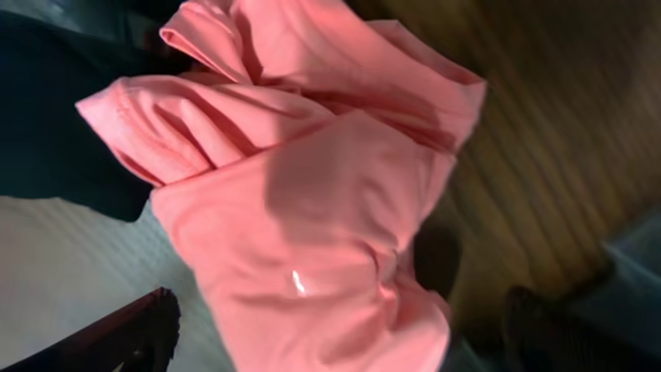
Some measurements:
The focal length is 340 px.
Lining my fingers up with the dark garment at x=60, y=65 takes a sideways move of 11 cm left.
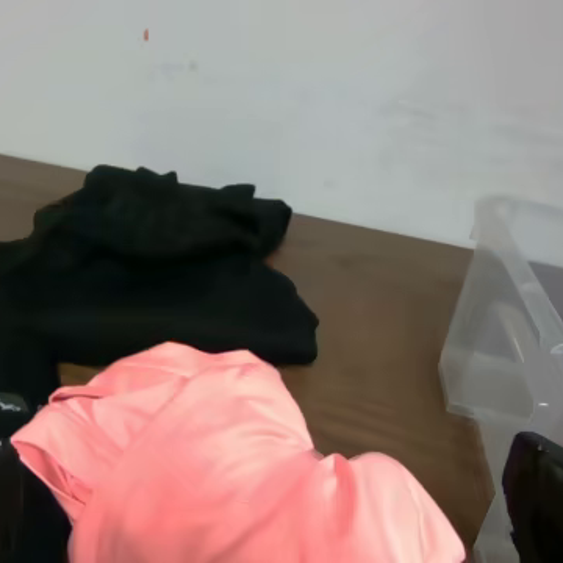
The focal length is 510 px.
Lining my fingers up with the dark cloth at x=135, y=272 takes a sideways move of 8 cm left.
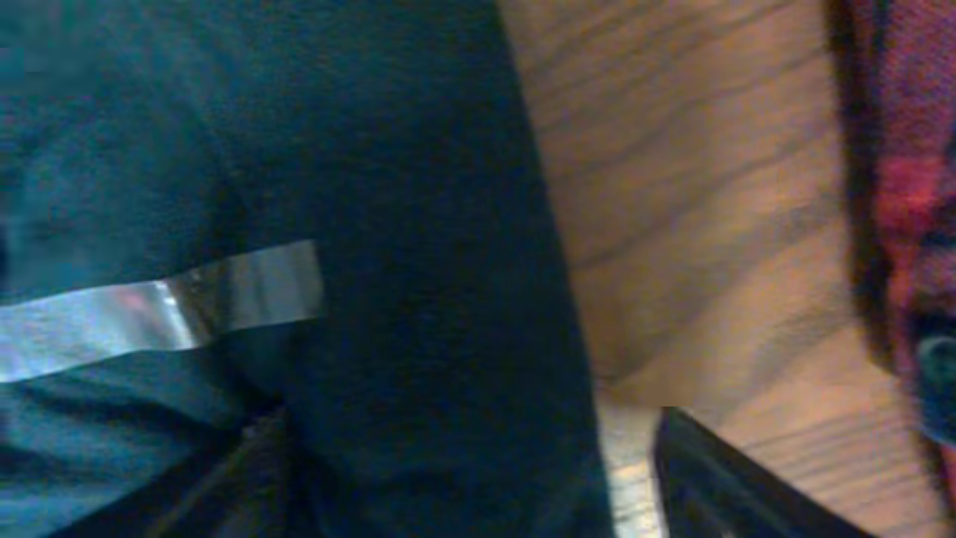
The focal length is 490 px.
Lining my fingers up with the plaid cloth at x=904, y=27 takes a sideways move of 8 cm right.
